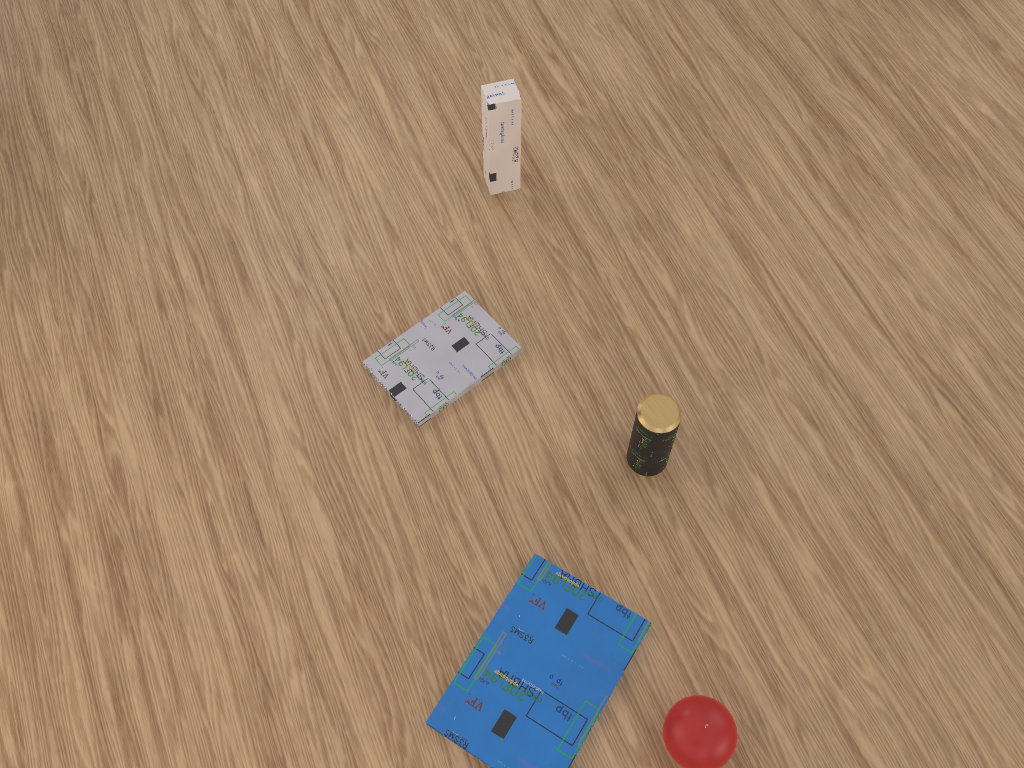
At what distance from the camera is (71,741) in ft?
3.844

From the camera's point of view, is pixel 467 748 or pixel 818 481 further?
pixel 818 481

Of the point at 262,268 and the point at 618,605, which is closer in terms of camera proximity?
the point at 618,605

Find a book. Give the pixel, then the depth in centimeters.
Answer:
(442, 358), 140.2 centimeters

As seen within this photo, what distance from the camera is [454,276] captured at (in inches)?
58.37

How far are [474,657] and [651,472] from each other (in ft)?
1.054

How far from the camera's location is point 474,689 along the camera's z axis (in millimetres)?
1190

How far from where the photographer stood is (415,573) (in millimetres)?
1268

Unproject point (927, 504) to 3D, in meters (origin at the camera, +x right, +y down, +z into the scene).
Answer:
(0.527, 0.153, 1.314)

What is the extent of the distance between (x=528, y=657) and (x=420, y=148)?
803 mm

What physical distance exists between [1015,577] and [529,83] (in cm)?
101.1

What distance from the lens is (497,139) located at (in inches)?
57.20

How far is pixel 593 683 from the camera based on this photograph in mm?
1193

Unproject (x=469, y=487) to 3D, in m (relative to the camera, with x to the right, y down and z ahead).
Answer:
(-0.054, 0.132, 1.324)

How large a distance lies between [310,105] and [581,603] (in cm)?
90.5

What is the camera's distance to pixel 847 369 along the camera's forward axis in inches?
55.49

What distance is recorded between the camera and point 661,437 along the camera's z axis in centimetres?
122.8

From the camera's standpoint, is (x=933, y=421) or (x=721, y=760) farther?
(x=933, y=421)
